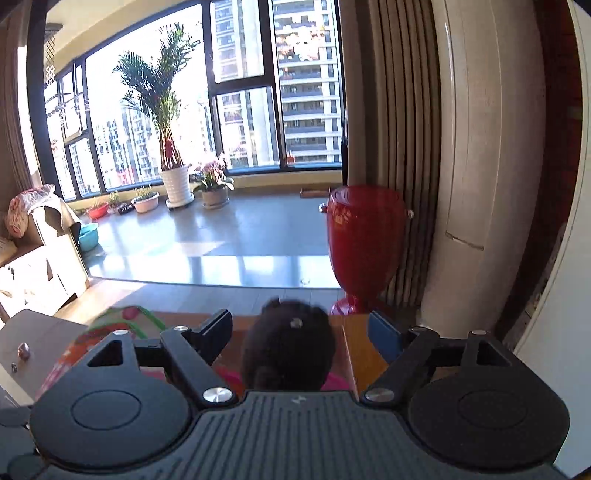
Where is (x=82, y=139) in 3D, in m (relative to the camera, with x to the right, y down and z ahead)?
(-3.031, -1.543, 2.706)

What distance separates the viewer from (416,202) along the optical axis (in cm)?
88.6

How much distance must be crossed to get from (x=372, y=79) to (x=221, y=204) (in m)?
2.013

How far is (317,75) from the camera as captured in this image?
2232 millimetres

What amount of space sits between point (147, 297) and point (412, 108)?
4.982 feet

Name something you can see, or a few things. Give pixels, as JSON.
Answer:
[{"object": "plush", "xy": [290, 347]}]

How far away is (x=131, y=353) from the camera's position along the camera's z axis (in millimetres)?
69

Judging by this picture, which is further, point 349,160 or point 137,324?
point 349,160

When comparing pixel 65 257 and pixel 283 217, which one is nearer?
pixel 65 257

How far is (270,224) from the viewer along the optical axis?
6.745ft

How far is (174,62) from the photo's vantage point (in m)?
2.111

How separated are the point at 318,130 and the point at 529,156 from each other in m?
2.243

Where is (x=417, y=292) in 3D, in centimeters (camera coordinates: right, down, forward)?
(47.8, 17.4, 104.4)

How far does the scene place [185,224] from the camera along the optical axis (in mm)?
2226

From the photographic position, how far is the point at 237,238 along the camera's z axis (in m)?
1.906

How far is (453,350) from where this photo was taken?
0.077m

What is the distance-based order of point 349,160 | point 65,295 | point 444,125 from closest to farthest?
1. point 444,125
2. point 349,160
3. point 65,295

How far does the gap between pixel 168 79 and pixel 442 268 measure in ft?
9.485
